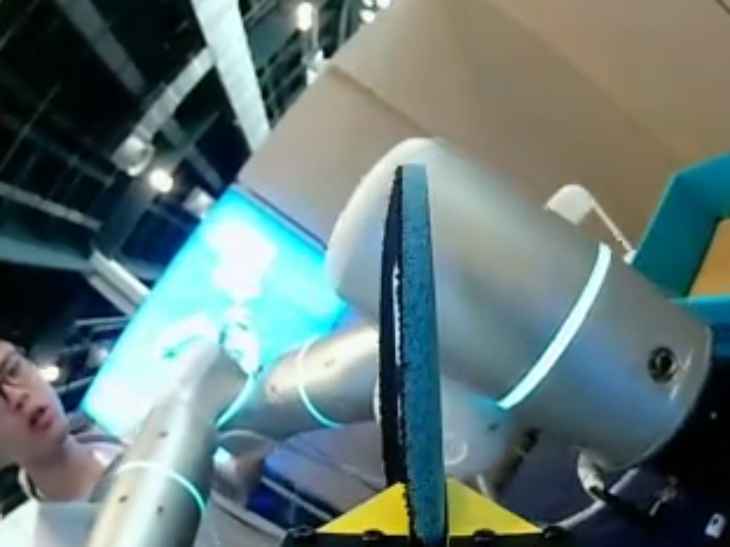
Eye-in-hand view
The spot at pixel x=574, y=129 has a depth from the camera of 211.4 centimetres.
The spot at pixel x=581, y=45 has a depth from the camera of 205.8 centimetres.
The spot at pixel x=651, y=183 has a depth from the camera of 215.1 centimetres.
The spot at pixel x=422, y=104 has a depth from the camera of 207.2 centimetres.
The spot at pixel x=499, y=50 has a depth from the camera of 209.5 centimetres.
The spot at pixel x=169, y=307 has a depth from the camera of 174.0 centimetres.
